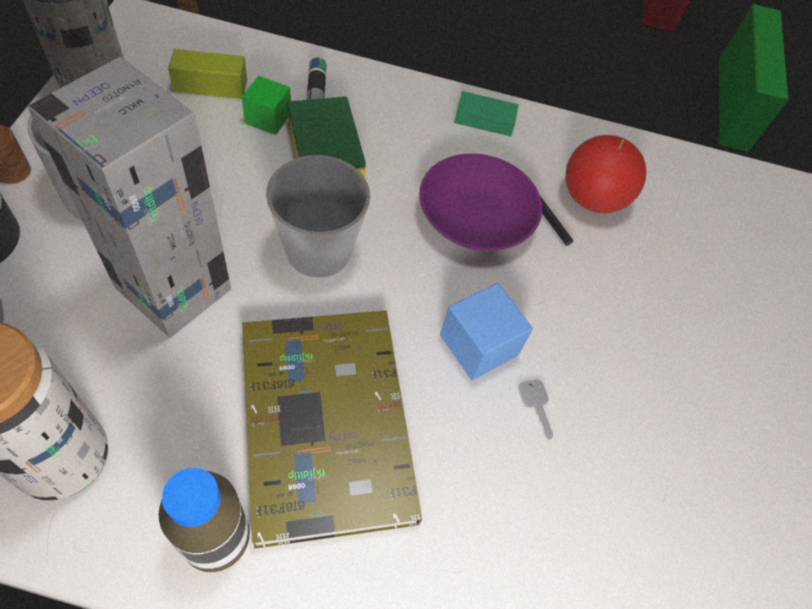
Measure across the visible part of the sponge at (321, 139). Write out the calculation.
Real span ≈ 6.3 cm
Opposite edges: (293, 146), (357, 132)
Span in pixels = √((357 - 293)² + (146 - 132)²) = 66 px
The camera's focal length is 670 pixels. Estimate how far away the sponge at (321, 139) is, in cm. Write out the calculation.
Depth = focal length · real span / span in pixels = 670 · 6.3 / 66 = 64.0 cm
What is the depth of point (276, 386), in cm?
50.9
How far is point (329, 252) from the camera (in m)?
0.544
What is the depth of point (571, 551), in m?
0.487
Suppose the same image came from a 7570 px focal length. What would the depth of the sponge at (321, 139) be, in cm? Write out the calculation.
Depth = focal length · real span / span in pixels = 7570 · 6.3 / 66 = 722.6 cm
